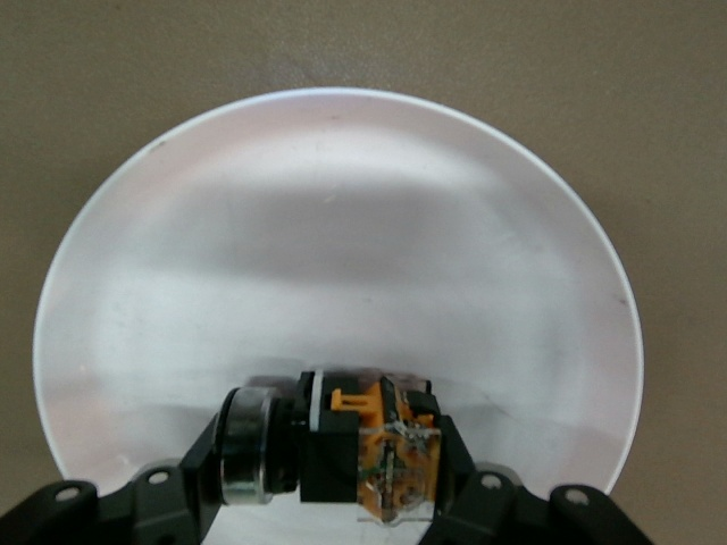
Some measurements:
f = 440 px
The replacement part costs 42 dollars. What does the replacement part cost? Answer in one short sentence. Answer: The replacement part costs 42 dollars.
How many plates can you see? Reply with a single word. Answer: One
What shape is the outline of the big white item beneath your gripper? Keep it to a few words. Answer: Round, like a circle
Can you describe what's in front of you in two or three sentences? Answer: A white dish sits on a plain brownish surface, seen from above. At the bottom of the view, black gripper fingers are around a device with a black body, a silvery metal cylinder on its left and a clear section with orange parts on its right.
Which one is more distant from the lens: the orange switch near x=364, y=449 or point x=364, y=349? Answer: point x=364, y=349
